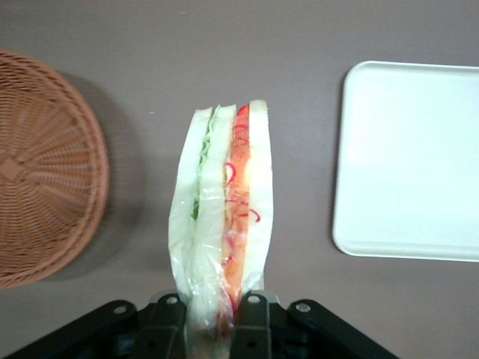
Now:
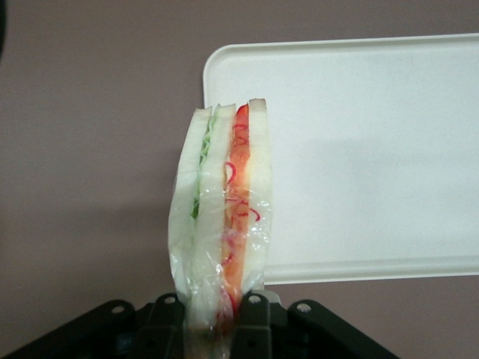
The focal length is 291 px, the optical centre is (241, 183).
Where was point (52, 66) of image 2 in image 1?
[220, 61]
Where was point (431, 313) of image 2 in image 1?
out of view
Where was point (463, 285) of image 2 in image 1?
out of view
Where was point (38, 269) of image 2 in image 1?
hidden
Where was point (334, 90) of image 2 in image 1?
[446, 106]
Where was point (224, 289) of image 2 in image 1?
moved
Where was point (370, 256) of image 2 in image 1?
[458, 242]
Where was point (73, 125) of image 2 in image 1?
hidden
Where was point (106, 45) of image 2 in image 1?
[267, 49]
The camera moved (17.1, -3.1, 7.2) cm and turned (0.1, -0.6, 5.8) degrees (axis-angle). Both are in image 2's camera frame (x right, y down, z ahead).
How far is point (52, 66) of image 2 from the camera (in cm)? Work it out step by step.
Match in image 1: (220, 61)
Lens distortion: small
With the camera's turn undone = (220, 61) rotated by (-0.1, 0.6, -5.8) degrees = (211, 64)
Shift in x = 211 − 52 = 159 px
Pixels from centre = 211 − 241 = -30 px
Depth = (focal length × move right − pixels from centre × move ahead) ÷ shift = (291 × 17.1 − (-30) × 7.2) ÷ 159 = (4976.1 − (-216)) ÷ 159 = 5192.1 ÷ 159 = 32.7 cm
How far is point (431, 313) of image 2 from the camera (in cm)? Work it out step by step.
Match in image 1: out of view, so can't triangulate
Estimated depth ≈ 34.3 cm
